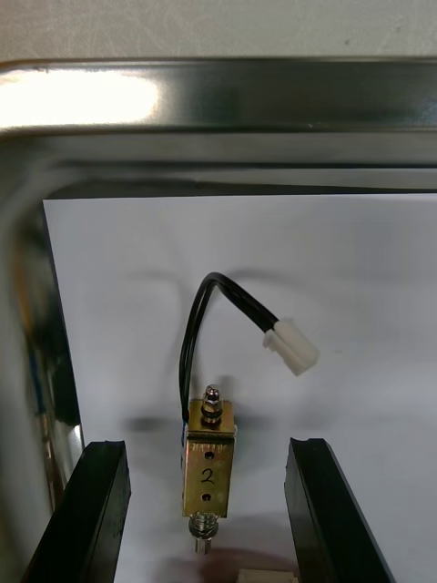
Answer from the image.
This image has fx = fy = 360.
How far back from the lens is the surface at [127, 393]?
10.9 cm
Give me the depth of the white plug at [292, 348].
5.8 cm
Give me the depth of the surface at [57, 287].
9.8 cm
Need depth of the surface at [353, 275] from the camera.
10.0 cm
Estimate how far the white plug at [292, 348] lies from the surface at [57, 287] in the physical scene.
6.9 cm
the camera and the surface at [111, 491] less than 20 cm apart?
yes
